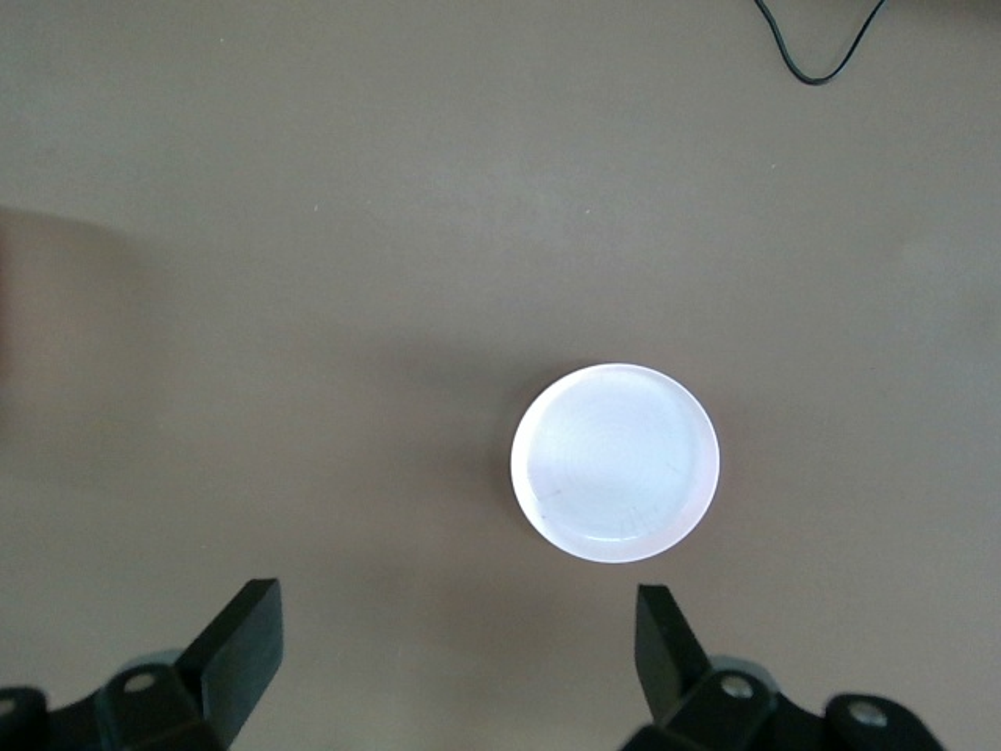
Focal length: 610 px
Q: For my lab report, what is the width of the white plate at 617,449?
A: 7.3 in
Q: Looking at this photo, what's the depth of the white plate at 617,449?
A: 21.8 in
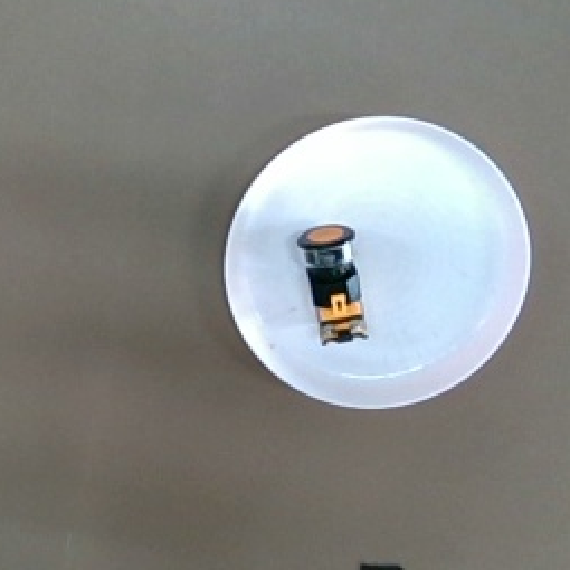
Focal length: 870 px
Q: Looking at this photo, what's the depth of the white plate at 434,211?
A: 21.0 in
